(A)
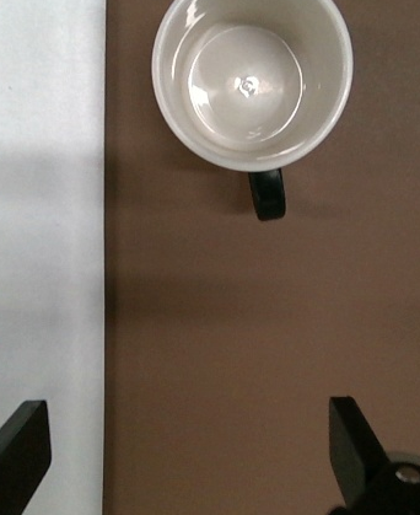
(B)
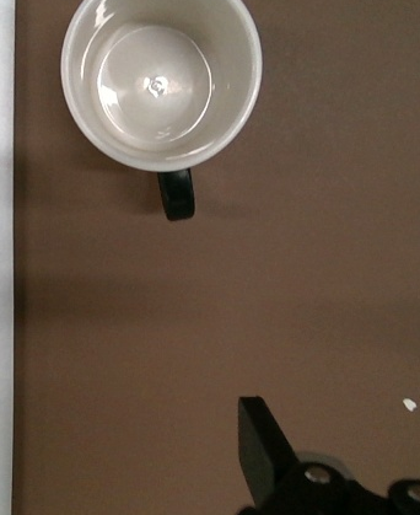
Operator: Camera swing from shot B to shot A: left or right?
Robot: left
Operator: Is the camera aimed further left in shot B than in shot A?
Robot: no
